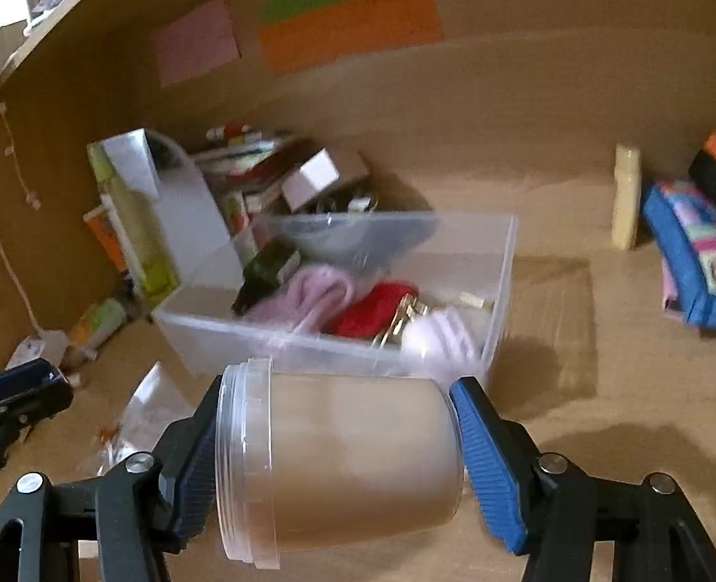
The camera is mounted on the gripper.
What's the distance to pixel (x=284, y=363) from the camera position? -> 25.9 cm.
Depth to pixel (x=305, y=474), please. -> Pixel (x=305, y=474) sits about 9.0 cm away.
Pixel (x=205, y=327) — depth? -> Somewhere near 26.7 cm.
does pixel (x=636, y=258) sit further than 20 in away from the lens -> No.
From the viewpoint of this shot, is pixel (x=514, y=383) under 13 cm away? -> No.
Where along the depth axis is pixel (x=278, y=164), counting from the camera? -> The depth is 41.1 cm.
